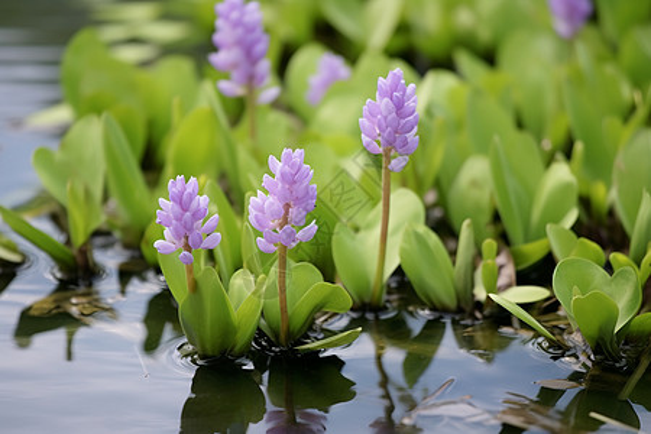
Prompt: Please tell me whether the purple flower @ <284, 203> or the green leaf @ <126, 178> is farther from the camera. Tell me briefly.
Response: Probably the green leaf.

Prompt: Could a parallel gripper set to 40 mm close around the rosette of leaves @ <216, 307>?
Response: no

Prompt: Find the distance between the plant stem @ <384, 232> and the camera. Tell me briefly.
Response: Depth: 1150 mm.

